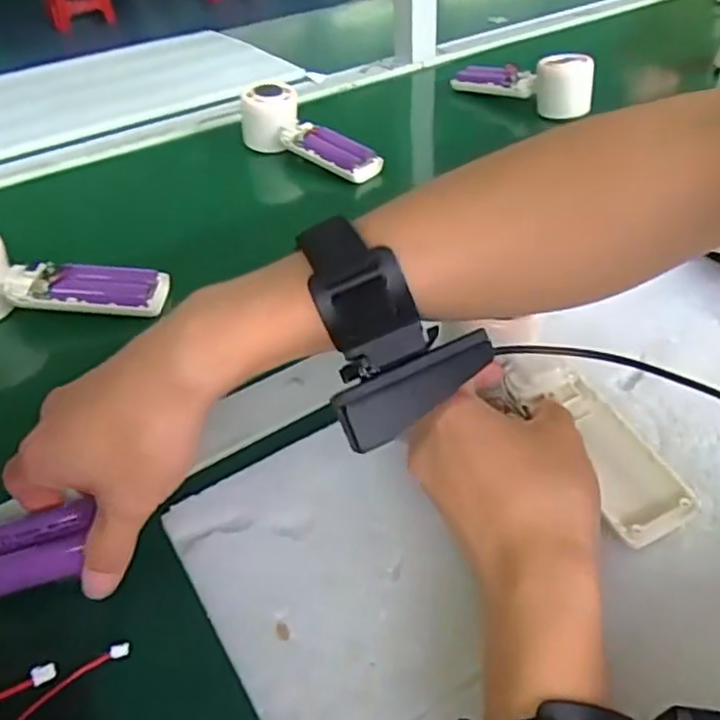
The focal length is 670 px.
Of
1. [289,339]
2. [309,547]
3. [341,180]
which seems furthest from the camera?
[341,180]

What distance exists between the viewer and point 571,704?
0.204 m

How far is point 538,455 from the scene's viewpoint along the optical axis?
26.5 centimetres

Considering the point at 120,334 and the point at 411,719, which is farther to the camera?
the point at 120,334

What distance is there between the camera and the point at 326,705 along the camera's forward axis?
26.6cm

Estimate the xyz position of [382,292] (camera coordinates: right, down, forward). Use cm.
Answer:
(0.8, -2.6, 24.9)

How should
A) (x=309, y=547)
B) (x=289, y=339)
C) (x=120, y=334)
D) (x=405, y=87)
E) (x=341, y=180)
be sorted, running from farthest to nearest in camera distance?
(x=405, y=87)
(x=341, y=180)
(x=120, y=334)
(x=309, y=547)
(x=289, y=339)

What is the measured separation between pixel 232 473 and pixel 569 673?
0.193m

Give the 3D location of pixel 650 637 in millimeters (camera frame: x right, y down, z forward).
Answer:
(117, 111, 279)

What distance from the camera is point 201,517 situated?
329mm

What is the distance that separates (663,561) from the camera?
30.3 centimetres

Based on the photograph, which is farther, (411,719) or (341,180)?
(341,180)

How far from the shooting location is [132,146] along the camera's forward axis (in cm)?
68.4

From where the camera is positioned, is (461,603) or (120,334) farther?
(120,334)

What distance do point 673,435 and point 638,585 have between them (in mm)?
98

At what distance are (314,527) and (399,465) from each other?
0.168ft

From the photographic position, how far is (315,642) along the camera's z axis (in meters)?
0.284

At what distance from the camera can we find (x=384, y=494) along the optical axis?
1.089ft

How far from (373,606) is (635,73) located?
1068 mm

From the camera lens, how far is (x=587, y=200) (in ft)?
0.775

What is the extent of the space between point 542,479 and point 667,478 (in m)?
0.107

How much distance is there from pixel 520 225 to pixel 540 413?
0.099 metres

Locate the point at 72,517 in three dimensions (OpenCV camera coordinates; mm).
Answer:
(-138, 75, 324)
